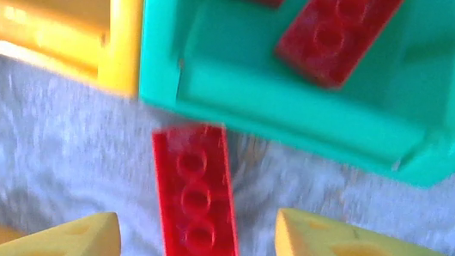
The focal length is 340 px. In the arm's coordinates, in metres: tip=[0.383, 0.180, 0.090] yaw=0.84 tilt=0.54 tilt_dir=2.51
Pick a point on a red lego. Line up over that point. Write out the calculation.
Red lego: at (195, 198)
Going straight down, the gripper lands at: (204, 192)
Error right in the image ≈ -0.004 m
Error up in the image ≈ -0.003 m
Image right, in the arm's axes = (cos(yaw), sin(yaw)) = (cos(0.84), sin(0.84)) = (0.667, 0.745)
Image up, in the arm's axes = (-sin(yaw), cos(yaw)) = (-0.745, 0.667)
Move = error right × image right + error up × image up = -0.004 × (0.667, 0.745) + (-0.003) × (-0.745, 0.667) = (0.000, -0.005) m
Goal = tip + move = (0.383, 0.180) + (0.000, -0.005) = (0.383, 0.175) m
Distance to move = √(0.000² + (-0.005)²) = 0.005 m
Lined up before moving (within 0.02 m)? 0.005 < 0.02, so yes
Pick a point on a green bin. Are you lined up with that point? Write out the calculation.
Green bin: at (262, 77)
Going straight down, the gripper lands at: (204, 192)
Error right in the image ≈ 0.022 m
Error up in the image ≈ 0.046 m
Image right, in the arm's axes = (cos(yaw), sin(yaw)) = (cos(0.84), sin(0.84)) = (0.667, 0.745)
Image up, in the arm's axes = (-sin(yaw), cos(yaw)) = (-0.745, 0.667)
Move = error right × image right + error up × image up = 0.022 × (0.667, 0.745) + 0.046 × (-0.745, 0.667) = (-0.020, 0.047) m
Goal = tip + move = (0.383, 0.180) + (-0.020, 0.047) = (0.363, 0.227) m
Distance to move = √((-0.020)² + 0.047²) = 0.051 m
Lined up (within 0.02 m)? 0.051 ≥ 0.02, so no
